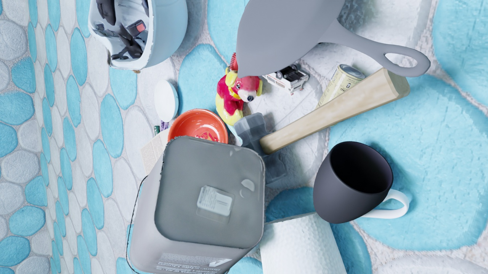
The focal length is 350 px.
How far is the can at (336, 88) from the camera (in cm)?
47.7
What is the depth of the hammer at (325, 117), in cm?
47.9
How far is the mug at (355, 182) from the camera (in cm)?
46.0
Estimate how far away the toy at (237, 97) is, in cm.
63.5
